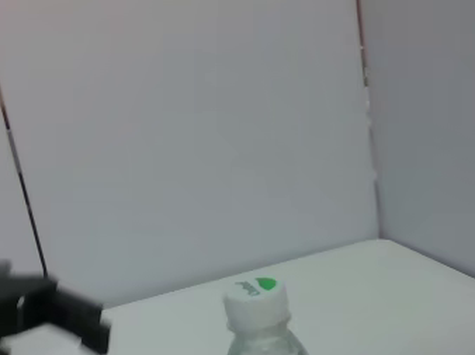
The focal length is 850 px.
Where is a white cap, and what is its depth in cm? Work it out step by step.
Position in the image: (257, 305)
Edge pixels: (226, 308), (287, 296)
Size in pixels = sqrt((287 - 226)^2 + (308 - 296)^2) = 62 px
Actual size ≈ 3.1 cm
Distance = focal length * actual size / size in pixels = 850 * 3.1 / 62 = 42.5 cm
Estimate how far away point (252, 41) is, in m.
0.923
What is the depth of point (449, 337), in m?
0.753
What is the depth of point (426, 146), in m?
0.895
